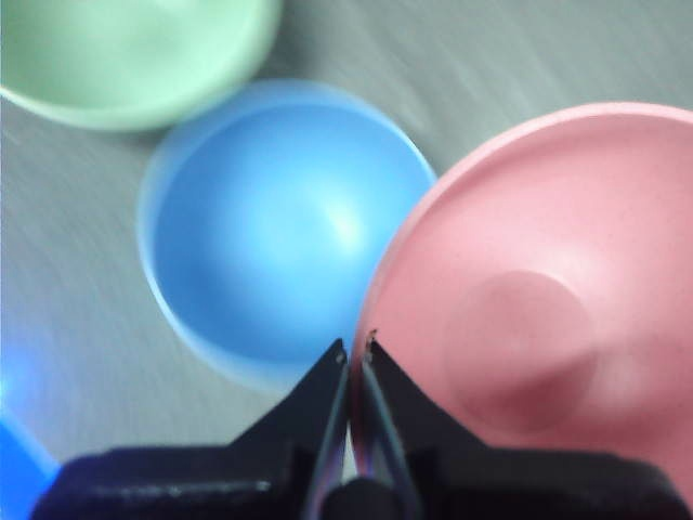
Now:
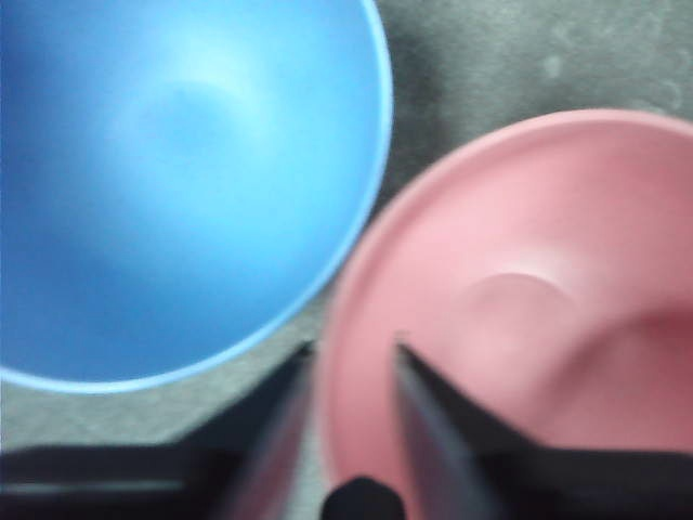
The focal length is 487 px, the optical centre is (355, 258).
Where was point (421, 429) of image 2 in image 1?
on the gripper
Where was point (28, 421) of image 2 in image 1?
[129, 374]
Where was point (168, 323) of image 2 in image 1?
[273, 338]
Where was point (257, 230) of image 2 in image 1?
[324, 296]
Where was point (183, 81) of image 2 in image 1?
[302, 194]
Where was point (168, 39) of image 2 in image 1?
[305, 170]
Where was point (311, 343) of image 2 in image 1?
on the gripper
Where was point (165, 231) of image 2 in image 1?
[266, 279]
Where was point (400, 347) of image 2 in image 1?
on the gripper
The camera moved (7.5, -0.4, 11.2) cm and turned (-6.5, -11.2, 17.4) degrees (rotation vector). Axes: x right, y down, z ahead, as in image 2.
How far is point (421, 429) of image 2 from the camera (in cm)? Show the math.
Same point in image 1: it moves with the camera, so can't triangulate
Depth by eye ≈ 9.9 cm
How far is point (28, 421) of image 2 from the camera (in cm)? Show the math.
Same point in image 1: (129, 374)
Lens distortion: small
Without the rotation = (129, 374) rotated by (6.5, 11.2, -17.4) degrees = (271, 355)
Parallax in x = 271 - 28 = 243 px
Pixels from centre = 271 - 355 = -84 px
Depth = (focal length · move right - pixels from centre · move ahead) / parallax = (487 · 7.5 - (-84) · 11.2) / 243 = (3652.5 - (-940.8)) / 243 = 4593.3 / 243 = 18.9 cm
